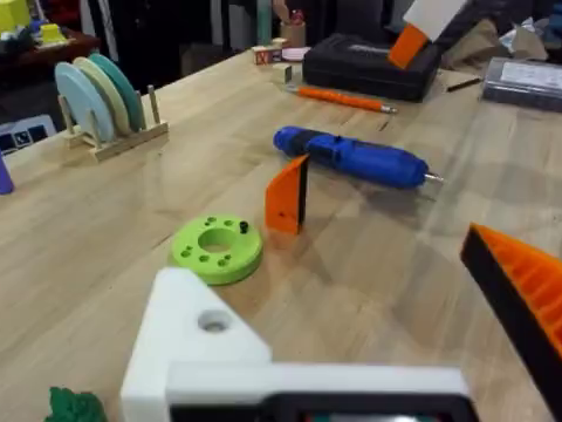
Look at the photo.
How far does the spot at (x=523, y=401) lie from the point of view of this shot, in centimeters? 31.2 centimeters.
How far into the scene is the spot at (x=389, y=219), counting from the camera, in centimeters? 48.3 centimeters.
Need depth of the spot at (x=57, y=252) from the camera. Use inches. 16.9 inches.
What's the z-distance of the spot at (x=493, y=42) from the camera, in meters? 1.258 meters.
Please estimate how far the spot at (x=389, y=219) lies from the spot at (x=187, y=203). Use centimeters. 23.4 centimeters.
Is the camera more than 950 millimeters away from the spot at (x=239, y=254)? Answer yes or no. No.
